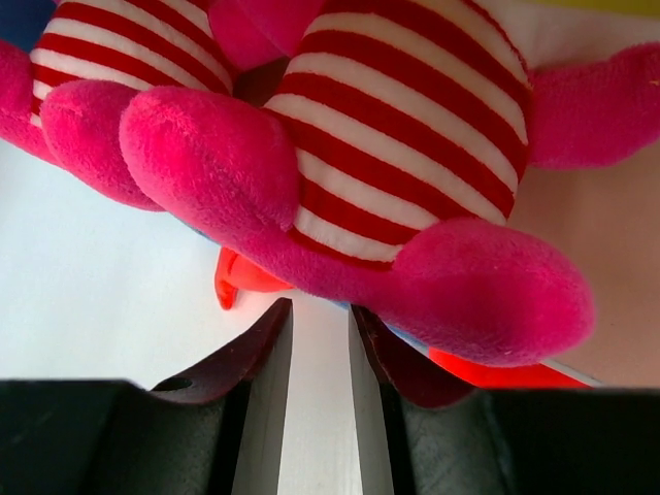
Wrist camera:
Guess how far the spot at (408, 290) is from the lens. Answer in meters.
0.103m
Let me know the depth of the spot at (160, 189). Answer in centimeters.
8.8cm
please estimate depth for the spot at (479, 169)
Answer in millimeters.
97mm
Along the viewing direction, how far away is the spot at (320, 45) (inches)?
3.8in
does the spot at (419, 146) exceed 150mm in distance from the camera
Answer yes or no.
no
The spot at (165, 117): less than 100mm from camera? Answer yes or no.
yes
